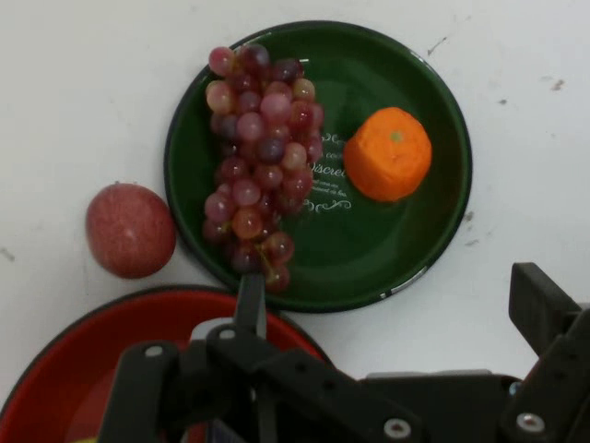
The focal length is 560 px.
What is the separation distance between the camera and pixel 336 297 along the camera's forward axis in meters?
0.387

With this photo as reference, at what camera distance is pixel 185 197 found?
0.403 meters

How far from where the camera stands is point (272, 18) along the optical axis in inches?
18.46

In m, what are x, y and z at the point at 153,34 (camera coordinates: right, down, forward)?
(-0.118, -0.155, 0.467)

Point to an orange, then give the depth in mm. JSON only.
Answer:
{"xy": [387, 153], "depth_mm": 385}

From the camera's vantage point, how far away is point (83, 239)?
1.392 feet

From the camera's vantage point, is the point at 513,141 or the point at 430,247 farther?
the point at 513,141

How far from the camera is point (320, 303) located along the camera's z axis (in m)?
0.379

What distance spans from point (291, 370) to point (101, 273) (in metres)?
0.337

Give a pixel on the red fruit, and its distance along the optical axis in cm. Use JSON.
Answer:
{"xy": [132, 230], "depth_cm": 36.9}

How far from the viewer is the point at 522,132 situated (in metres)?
0.440

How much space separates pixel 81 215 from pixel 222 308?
14.1cm

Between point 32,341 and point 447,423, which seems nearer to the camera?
point 447,423

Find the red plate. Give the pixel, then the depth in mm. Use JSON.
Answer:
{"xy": [84, 370], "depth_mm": 384}

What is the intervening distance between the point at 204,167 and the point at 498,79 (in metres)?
0.244

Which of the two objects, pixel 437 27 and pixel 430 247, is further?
pixel 437 27

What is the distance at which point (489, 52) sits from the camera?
0.456 m

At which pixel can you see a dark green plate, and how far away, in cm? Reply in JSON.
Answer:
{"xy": [387, 250], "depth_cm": 41.2}

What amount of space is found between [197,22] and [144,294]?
23.5 cm

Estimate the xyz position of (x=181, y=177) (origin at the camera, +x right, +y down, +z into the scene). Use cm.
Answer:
(-8.3, -3.1, 40.6)

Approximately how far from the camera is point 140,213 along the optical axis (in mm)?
373
